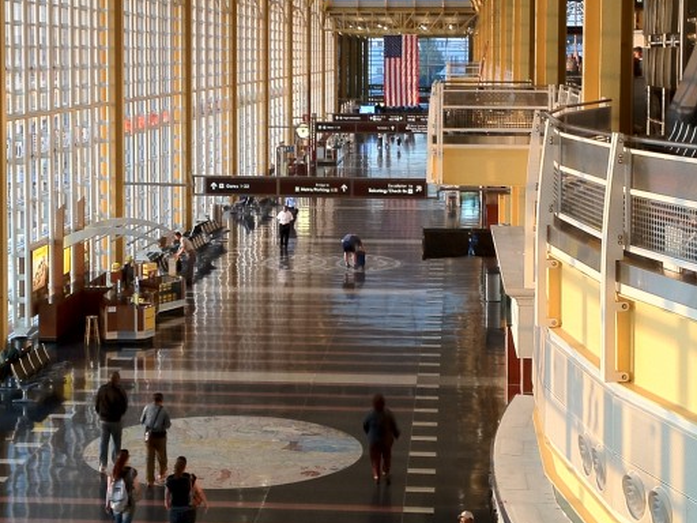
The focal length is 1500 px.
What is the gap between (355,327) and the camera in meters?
35.6

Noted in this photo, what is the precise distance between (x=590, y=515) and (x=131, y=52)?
36.7m

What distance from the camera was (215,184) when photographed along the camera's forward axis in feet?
135

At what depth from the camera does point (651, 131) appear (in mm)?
21176

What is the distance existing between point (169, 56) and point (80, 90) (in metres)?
13.0

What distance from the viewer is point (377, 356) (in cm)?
3212

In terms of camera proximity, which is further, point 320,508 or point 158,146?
point 158,146

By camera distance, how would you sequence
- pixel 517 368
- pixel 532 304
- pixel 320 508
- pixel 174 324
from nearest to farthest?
pixel 532 304 → pixel 320 508 → pixel 517 368 → pixel 174 324

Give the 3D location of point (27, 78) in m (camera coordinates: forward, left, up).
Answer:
(33.79, 7.31, 4.17)

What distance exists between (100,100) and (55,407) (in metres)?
15.9

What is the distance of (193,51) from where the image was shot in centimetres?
5667

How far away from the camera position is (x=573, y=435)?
35.8 feet

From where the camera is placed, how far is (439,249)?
144 feet

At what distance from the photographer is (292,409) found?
27.0 meters

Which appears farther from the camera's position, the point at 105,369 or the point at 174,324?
the point at 174,324

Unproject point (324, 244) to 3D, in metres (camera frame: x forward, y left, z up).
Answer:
(52.82, 0.84, 0.61)

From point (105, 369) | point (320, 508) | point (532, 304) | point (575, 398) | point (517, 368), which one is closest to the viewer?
point (575, 398)

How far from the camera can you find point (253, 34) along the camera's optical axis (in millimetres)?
74285

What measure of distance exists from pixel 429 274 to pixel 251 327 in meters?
10.8

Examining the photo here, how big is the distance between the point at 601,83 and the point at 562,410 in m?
9.67

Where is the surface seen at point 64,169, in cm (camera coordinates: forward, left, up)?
(3795, 724, 234)

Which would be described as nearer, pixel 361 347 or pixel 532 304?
pixel 532 304

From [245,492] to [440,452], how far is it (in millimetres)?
3734
